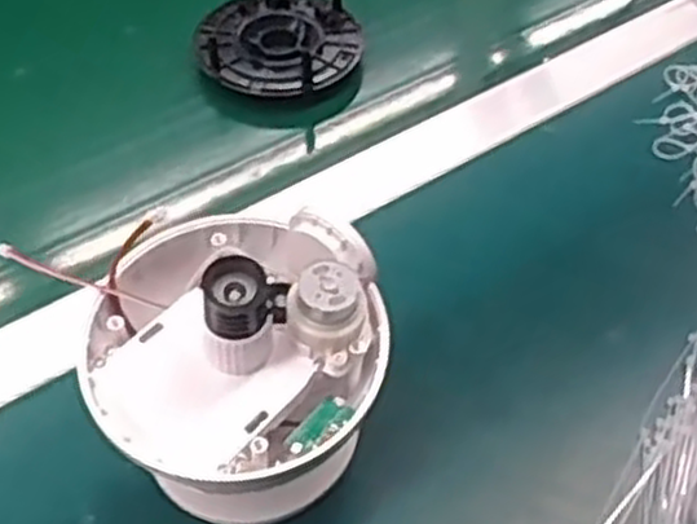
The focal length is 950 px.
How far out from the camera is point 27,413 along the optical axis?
1.472 ft

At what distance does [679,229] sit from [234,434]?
282 millimetres

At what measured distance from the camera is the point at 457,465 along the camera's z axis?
0.429 meters

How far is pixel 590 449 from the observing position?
433 millimetres

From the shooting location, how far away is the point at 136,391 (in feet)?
1.234

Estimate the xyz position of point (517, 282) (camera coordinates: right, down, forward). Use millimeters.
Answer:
(89, 11, 496)

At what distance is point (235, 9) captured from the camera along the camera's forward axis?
611 millimetres

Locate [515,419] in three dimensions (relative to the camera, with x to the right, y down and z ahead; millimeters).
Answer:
(78, 73, 444)

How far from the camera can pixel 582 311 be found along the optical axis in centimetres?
48.7

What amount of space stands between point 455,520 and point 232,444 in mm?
110

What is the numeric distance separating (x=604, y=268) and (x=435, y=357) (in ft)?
0.373

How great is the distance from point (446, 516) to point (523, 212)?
184 millimetres

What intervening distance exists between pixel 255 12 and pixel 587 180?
23.9 centimetres

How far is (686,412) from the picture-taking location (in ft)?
1.449

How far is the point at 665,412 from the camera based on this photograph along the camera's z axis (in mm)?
443

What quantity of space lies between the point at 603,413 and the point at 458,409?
68 mm

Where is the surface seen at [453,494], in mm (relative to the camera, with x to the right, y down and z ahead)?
(46, 101, 421)

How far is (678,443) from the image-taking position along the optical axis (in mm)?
431
